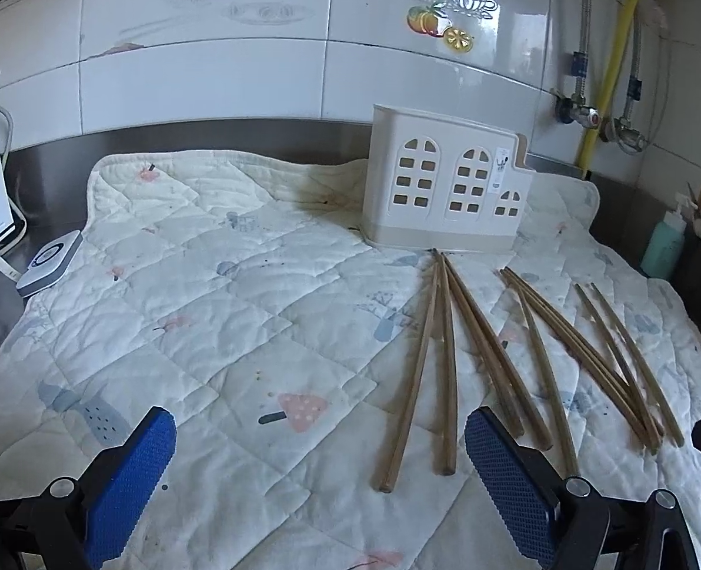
Q1. Estimate depth: the point at (x=367, y=75). Tell me briefly.
A1. About 41cm.

Q2. The point at (x=385, y=342) is less than 20cm from camera, true? Return a boolean.
A2. False

Q3. How far is the point at (x=594, y=470) away from the point at (x=536, y=480)? Tell me briefly.
A3. It comes to 16cm.

Q4. The point at (x=493, y=115) — depth? Tell me briefly.
A4. Roughly 47cm from the viewpoint.

Q5. If you measured straight from the point at (x=173, y=371) to the point at (x=493, y=115) with a ruler, what would you get? Tell me briefly.
A5. Estimated: 52cm.

